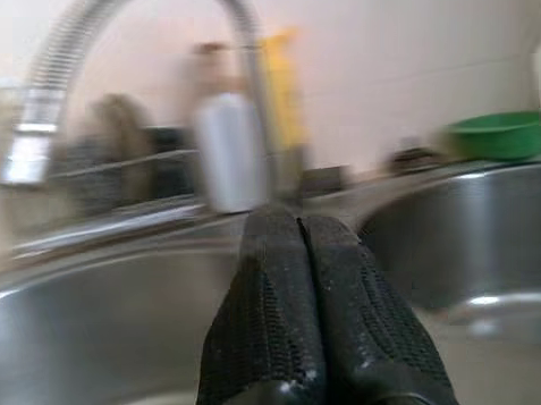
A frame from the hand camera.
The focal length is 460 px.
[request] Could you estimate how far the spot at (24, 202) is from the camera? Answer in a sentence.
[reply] The spot at (24, 202) sits about 47 centimetres away.
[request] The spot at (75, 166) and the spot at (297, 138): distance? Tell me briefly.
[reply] Roughly 24 centimetres.
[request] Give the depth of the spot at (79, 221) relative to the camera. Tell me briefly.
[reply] 48 centimetres or so.
